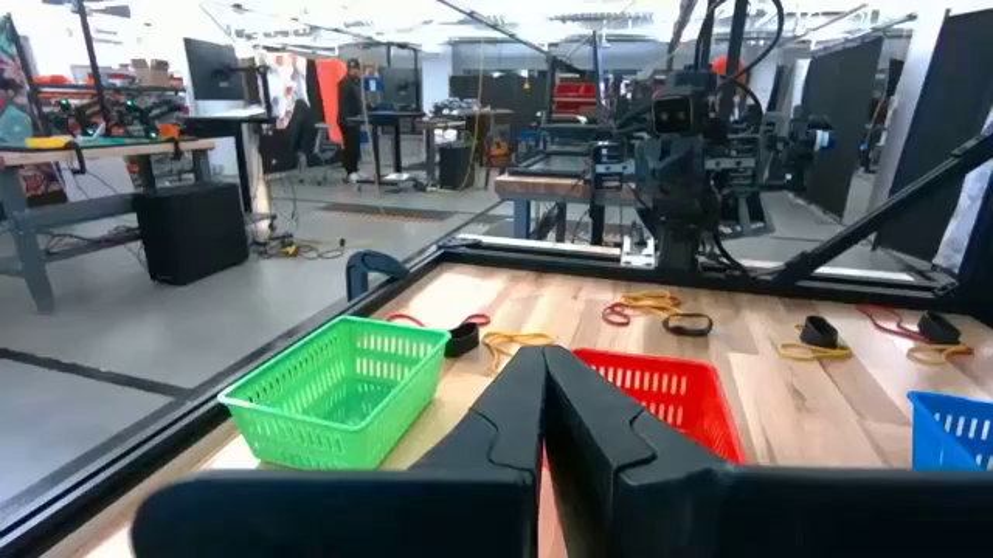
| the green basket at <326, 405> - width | 6.6 inches |
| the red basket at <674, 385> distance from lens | 15.6 inches |
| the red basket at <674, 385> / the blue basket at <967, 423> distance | 7.6 inches |
